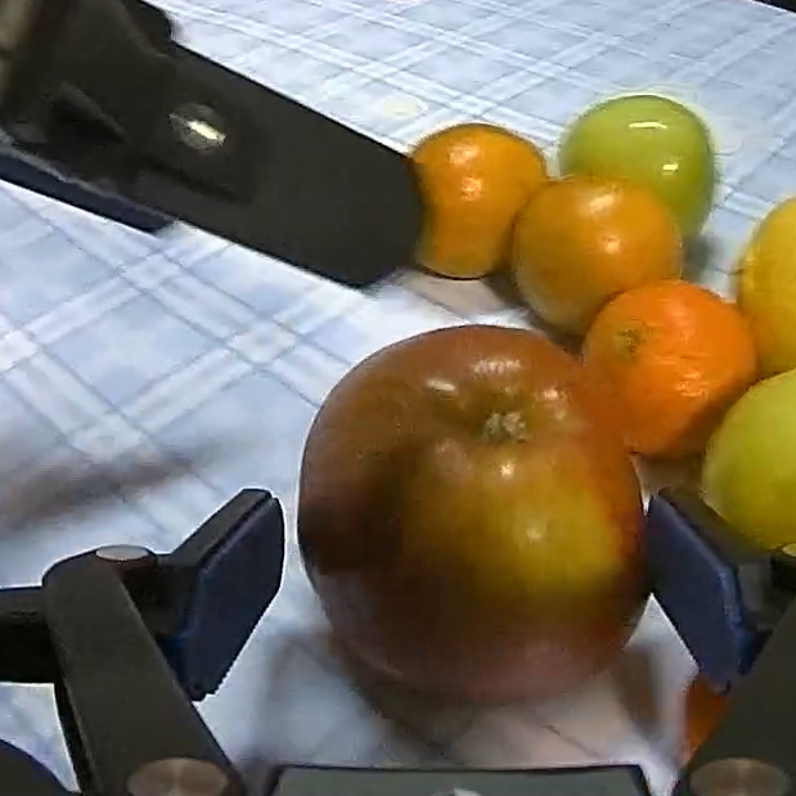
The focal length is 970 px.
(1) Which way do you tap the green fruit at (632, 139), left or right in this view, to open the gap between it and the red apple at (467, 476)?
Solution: right
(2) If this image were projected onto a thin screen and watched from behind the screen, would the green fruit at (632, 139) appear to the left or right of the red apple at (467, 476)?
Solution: left
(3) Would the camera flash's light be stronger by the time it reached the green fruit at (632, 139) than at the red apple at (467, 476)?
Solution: no
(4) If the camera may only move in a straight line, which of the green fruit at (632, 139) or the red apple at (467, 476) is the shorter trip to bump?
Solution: the red apple
